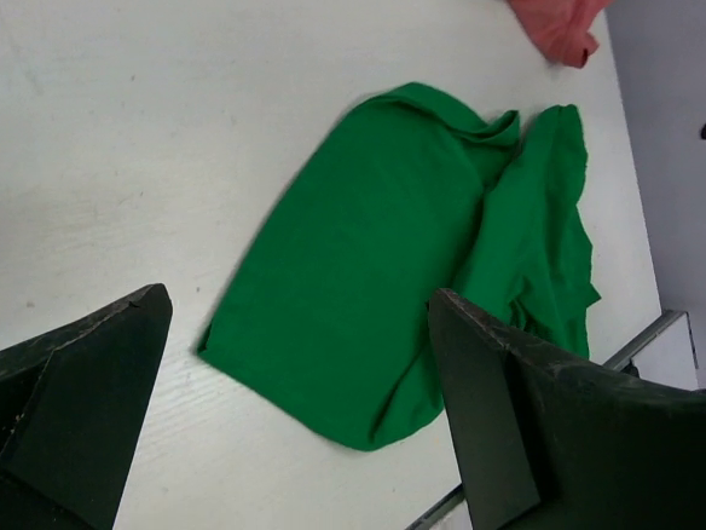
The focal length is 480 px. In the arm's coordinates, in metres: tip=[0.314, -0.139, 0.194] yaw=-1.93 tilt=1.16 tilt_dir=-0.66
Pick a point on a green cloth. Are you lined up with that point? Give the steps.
Green cloth: pixel (421, 197)
Where the gripper would land if lowered straight down: (149, 313)
Gap right in the picture ≈ 0.227 m
Gap up in the picture ≈ 0.106 m
Picture right, in the arm's axes = (cos(yaw), sin(yaw)) = (cos(-1.93), sin(-1.93)) = (-0.352, -0.936)
Picture up, in the arm's axes = (-sin(yaw), cos(yaw)) = (0.936, -0.352)
Move = gap right × picture right + gap up × picture up = 0.227 × (-0.352, -0.936) + 0.106 × (0.936, -0.352) = (0.019, -0.250) m
Goal = tip + move = (0.314, -0.139) + (0.019, -0.250) = (0.333, -0.389) m
Distance to move = √(0.019² + (-0.250)²) = 0.251 m
Lined up (within 0.02 m)? 0.251 ≥ 0.02, so no
